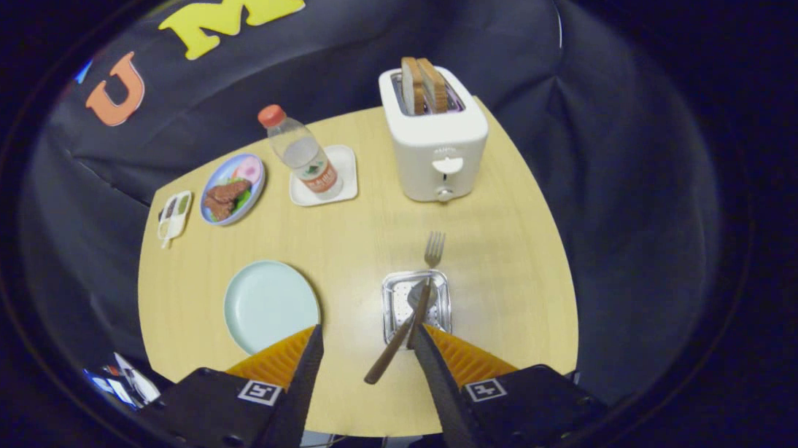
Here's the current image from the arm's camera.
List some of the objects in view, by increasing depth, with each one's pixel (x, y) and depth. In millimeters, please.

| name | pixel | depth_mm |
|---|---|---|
| bread slice | [435, 85] | 241 |
| bread slice | [413, 87] | 256 |
| white toaster | [438, 156] | 262 |
| plastic bottle | [295, 146] | 287 |
| silver fork | [433, 252] | 358 |
| light blue plate | [266, 302] | 378 |
| brown meat | [220, 211] | 461 |
| white square plate | [343, 158] | 472 |
| brown meat | [229, 192] | 474 |
| blue bowl | [223, 175] | 533 |

